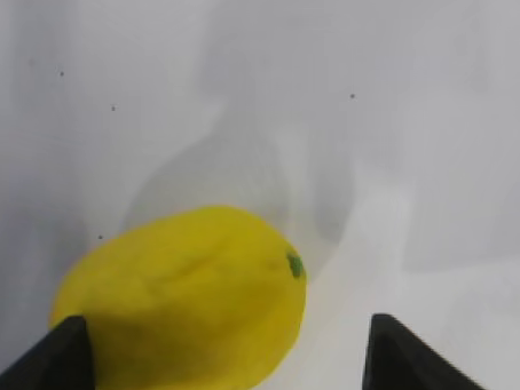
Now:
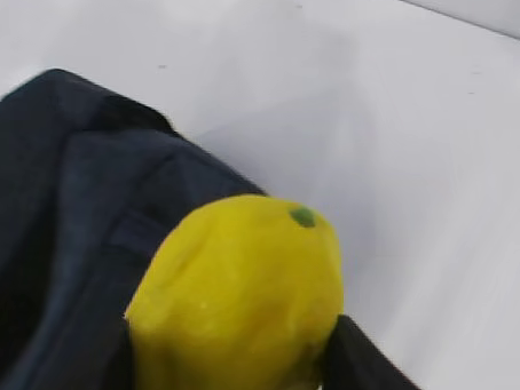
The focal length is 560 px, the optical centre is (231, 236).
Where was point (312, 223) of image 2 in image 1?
moved
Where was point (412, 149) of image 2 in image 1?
[90, 24]
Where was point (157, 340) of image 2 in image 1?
moved
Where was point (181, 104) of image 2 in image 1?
out of view
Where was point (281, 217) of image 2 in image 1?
moved
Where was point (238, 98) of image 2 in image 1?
out of view
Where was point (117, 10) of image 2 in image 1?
out of view
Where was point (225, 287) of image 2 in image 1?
moved
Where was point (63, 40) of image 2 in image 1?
out of view
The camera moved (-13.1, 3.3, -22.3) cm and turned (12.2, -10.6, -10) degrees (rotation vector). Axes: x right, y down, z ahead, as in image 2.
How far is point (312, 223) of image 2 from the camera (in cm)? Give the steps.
Same point in image 1: it moved, so can't triangulate
Depth ≈ 12.0 cm
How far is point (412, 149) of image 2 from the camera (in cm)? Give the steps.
Same point in image 1: (90, 24)
Lens distortion: small
Without the rotation = (90, 24) rotated by (-12.2, 10.6, 10) degrees = (227, 144)
Parallax in x = 227 − 412 = -185 px
Pixels from centre = 227 − 231 = -4 px
Depth = (focal length × move right − pixels from centre × move ahead) ÷ parallax = (560 × (-13.1) − (-4) × (-22.3)) ÷ (-185) = (-7336 − 89.2) ÷ (-185) = -7425.2 ÷ (-185) = 40.1 cm
